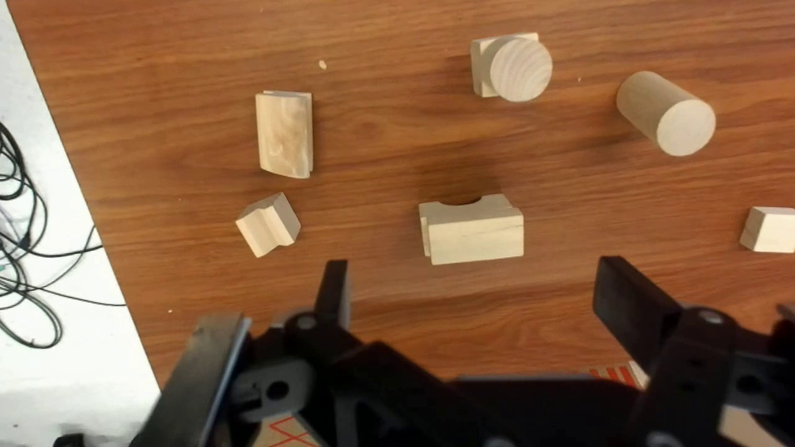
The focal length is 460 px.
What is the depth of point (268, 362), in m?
0.109
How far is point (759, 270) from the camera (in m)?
0.356
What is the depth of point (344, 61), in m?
0.300
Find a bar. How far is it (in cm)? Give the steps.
Location: (477, 241)
Opposite edges: (470, 204), (476, 260)
Size in pixels = √((476 - 470)² + (260 - 204)²) = 56 px
Actual size ≈ 3.9 cm
Distance from the camera = focal length · actual size / size in pixels = 460 · 3.9 / 56 = 32.0 cm
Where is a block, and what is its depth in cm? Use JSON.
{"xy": [460, 212], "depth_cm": 31.3}
